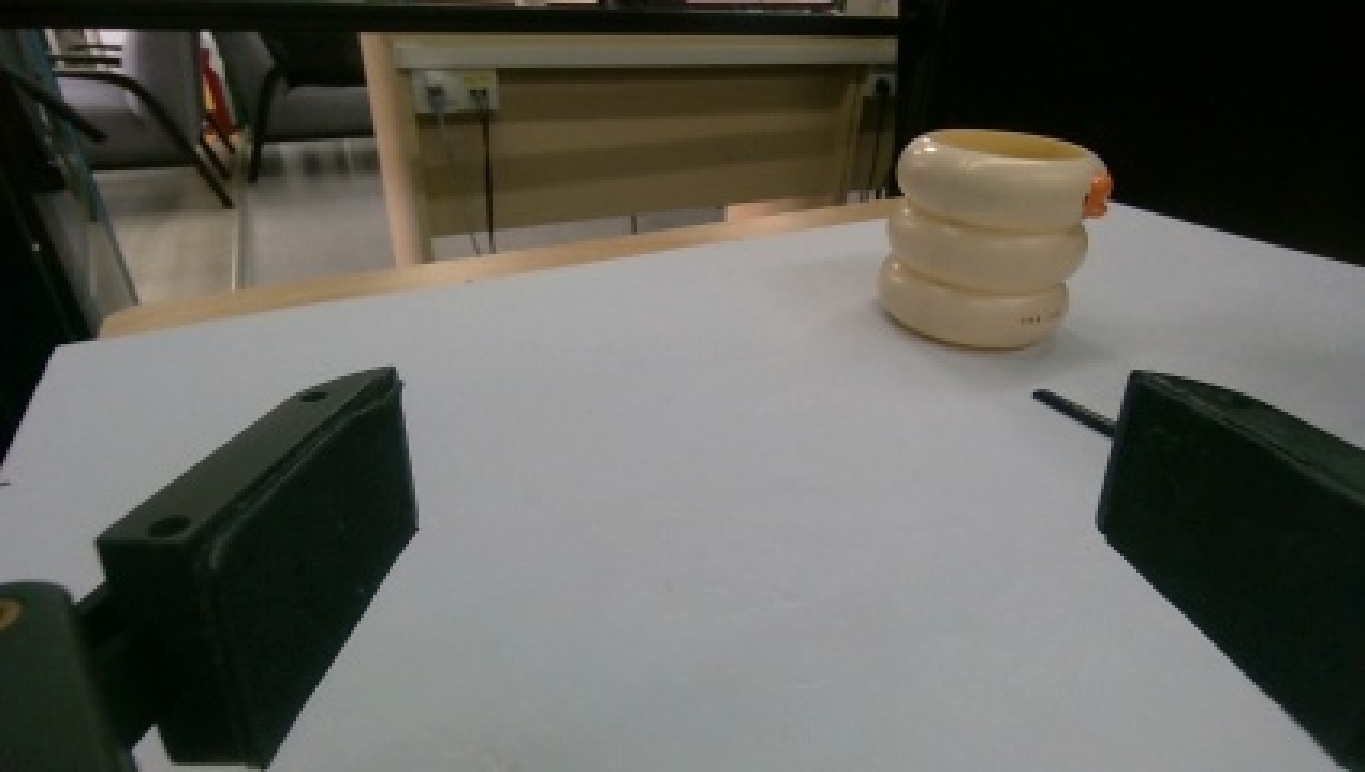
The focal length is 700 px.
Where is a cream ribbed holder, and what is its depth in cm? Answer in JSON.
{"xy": [1002, 188], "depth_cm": 32.9}
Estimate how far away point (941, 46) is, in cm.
146.5
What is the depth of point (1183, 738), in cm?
18.2
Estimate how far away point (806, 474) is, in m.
0.276
